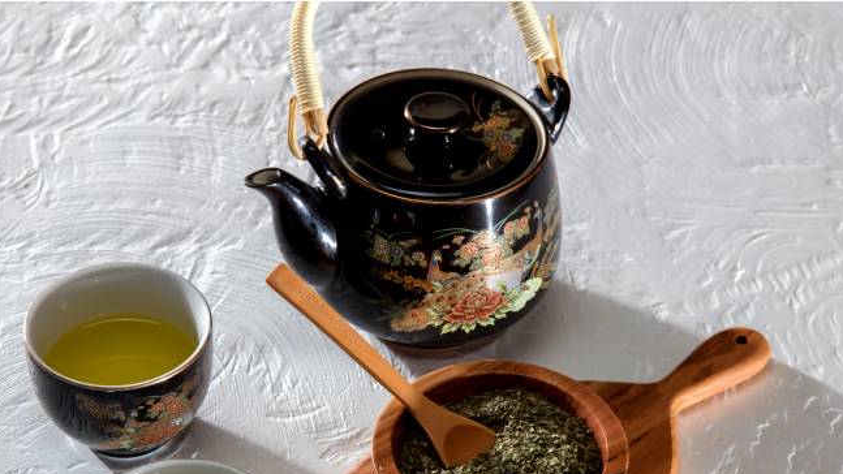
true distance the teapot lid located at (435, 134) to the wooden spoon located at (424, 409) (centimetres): 11.8
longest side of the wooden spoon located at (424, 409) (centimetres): 11.7
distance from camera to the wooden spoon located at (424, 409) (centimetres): 86.7
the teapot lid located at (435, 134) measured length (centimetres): 9.4
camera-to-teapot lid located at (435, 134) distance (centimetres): 87.6
